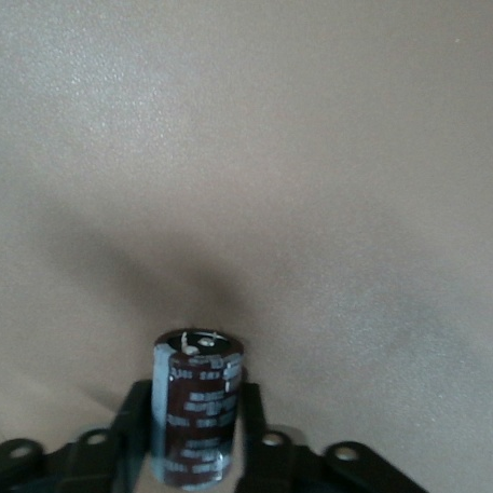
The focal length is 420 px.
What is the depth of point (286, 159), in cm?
14.5
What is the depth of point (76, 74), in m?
0.136
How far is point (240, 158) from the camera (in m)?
0.144
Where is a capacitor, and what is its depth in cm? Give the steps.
Pixel: (197, 366)
Edge pixels: (191, 489), (200, 329)
Apparent size = √((200 − 191)² + (489 − 329)²) = 160 px
Real size ≈ 5.2 cm
Depth = focal length × real size / apparent size = 420 × 5.2 / 160 = 13.7 cm
